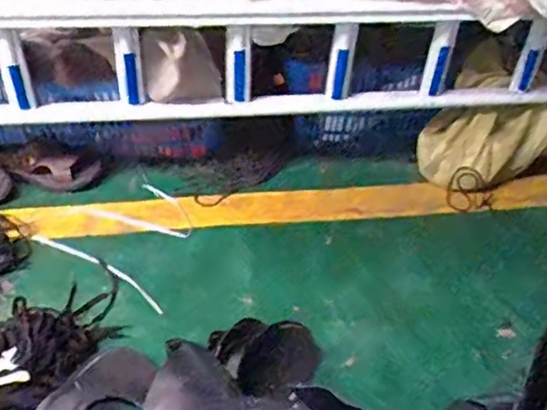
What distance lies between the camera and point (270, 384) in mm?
1017

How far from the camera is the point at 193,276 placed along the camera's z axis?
134.9cm

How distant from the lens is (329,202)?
1.489 meters

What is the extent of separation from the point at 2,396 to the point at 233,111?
2.627 feet

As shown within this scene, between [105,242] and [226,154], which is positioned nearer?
[105,242]

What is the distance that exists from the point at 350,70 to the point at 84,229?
2.362 feet

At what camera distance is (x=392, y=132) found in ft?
5.282

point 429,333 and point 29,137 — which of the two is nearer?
point 429,333

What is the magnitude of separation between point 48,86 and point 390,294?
0.868 m

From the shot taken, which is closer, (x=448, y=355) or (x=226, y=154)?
(x=448, y=355)

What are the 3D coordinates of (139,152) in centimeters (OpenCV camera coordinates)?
(-32.7, -12.8, 155.4)

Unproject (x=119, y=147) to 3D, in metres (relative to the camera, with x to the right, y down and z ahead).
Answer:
(-0.374, -0.138, 1.539)

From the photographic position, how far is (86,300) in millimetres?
1270

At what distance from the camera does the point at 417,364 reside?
1244 millimetres

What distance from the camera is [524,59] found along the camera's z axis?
5.251ft

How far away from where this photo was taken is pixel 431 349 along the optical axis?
124.8 centimetres

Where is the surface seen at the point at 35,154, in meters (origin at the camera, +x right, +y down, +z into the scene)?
(-0.553, -0.118, 1.481)

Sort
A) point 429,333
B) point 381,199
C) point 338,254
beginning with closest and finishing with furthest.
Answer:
point 429,333, point 338,254, point 381,199

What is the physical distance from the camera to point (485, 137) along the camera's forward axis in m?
1.651

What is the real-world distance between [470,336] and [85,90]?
96.2 cm

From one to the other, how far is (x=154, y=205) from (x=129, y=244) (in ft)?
0.412

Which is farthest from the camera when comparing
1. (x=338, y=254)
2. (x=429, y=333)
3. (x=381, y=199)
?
(x=381, y=199)

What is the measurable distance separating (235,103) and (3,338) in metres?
0.703
